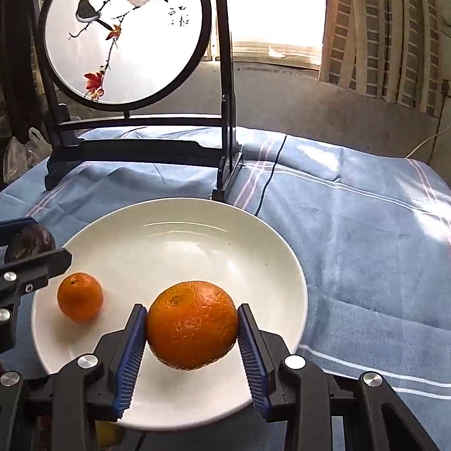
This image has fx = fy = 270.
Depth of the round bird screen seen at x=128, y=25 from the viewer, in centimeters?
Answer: 29.1 centimeters
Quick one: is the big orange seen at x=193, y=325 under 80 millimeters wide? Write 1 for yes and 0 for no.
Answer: 1
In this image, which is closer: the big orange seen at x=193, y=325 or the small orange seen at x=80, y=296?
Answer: the big orange
